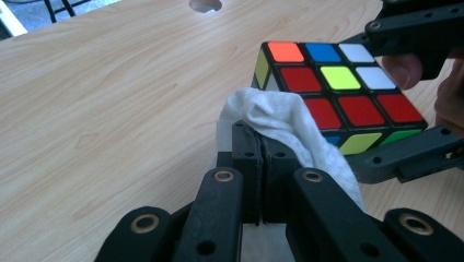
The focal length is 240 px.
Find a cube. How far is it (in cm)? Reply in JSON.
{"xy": [366, 116], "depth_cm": 9.1}
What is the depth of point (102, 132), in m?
0.216
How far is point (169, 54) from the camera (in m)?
0.286
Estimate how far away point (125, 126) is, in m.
0.222
